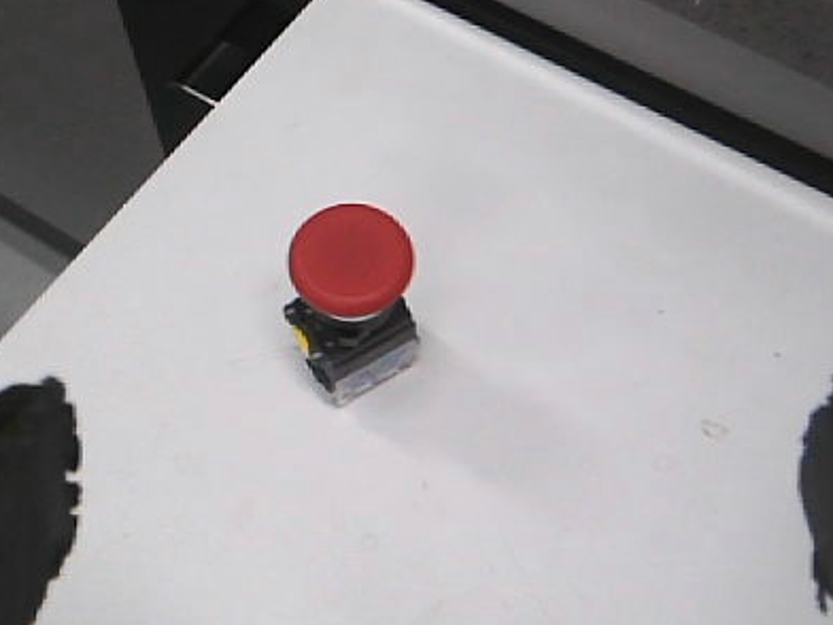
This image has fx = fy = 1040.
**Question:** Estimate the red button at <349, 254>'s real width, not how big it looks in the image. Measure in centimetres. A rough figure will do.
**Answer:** I'd estimate 4 centimetres.

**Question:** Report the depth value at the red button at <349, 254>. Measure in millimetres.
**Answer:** Roughly 313 millimetres from the viewpoint.

